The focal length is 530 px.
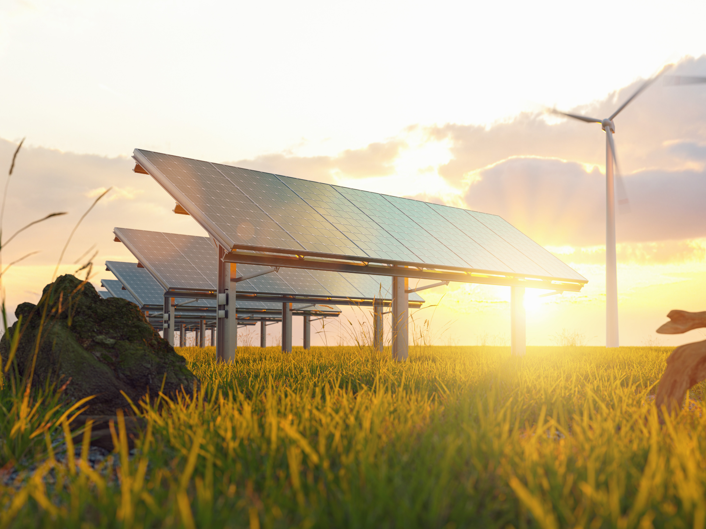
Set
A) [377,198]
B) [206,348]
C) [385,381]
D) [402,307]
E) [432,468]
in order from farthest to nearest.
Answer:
[206,348] > [377,198] > [402,307] > [385,381] > [432,468]

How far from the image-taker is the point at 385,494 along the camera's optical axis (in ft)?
7.11

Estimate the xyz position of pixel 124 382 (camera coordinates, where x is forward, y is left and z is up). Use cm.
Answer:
(543, 227, -118)

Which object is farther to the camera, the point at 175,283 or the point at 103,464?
the point at 175,283

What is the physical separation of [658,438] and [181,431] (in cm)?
308

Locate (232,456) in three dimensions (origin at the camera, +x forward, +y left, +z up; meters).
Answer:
(2.98, 0.66, -1.07)

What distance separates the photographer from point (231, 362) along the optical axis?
385 inches

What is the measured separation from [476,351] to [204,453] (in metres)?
14.2

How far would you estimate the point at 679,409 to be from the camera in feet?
14.3

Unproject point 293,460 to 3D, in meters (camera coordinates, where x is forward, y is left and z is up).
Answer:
(2.48, 0.27, -0.92)

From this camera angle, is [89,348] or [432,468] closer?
[432,468]

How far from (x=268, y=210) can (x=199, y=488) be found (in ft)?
29.4

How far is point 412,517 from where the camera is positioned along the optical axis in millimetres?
2002

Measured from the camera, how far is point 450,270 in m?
11.7

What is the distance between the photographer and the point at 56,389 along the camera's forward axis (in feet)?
16.7

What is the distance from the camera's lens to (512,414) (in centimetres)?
463

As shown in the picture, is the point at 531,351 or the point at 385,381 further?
the point at 531,351

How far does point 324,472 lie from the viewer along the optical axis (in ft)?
8.97

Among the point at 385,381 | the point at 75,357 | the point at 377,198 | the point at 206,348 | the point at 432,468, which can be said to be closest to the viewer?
the point at 432,468

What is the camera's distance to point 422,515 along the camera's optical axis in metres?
2.17

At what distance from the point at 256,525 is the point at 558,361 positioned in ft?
32.2

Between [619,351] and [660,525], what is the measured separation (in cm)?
1471

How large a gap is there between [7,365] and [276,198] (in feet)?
28.9
